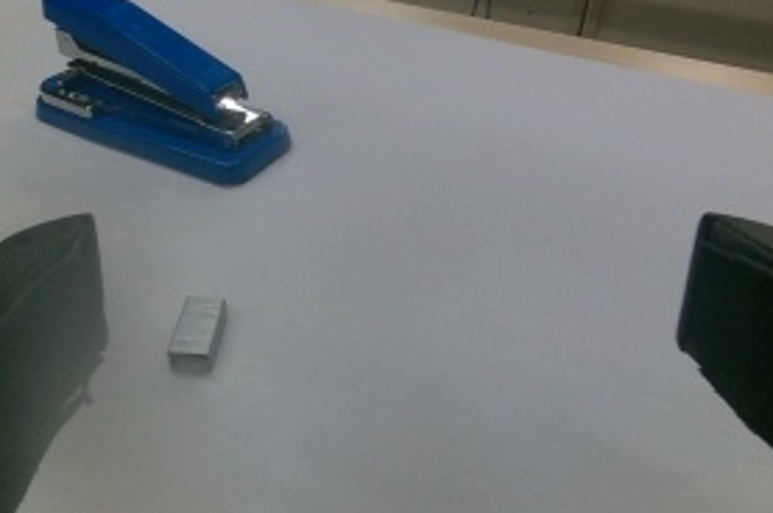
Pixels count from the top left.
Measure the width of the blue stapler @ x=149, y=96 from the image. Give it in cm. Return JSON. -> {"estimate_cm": 5.9}
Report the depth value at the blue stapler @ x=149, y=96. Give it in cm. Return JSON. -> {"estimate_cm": 28.4}
